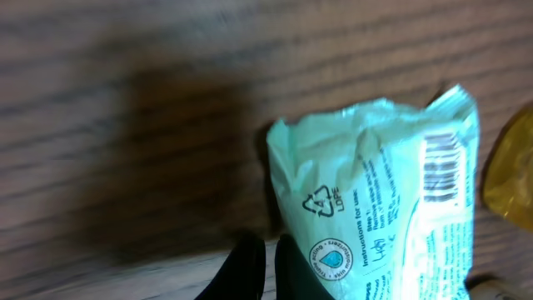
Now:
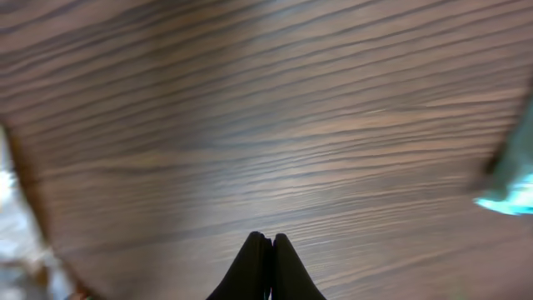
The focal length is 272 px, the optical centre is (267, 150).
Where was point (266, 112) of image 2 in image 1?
out of view
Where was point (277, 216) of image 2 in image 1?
out of view
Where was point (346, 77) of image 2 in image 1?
out of view
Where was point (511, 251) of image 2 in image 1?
out of view
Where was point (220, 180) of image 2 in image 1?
out of view
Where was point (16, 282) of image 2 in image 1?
out of view
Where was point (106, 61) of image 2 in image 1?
out of view
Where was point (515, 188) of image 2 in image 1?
out of view
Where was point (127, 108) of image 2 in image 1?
out of view
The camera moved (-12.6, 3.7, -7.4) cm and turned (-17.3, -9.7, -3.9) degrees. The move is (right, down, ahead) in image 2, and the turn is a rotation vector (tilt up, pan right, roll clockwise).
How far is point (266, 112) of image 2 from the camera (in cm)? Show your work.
Match in image 1: out of view, so can't triangulate
Depth ≈ 16.8 cm
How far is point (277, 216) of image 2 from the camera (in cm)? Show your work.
Match in image 1: out of view, so can't triangulate
Depth ≈ 21.4 cm
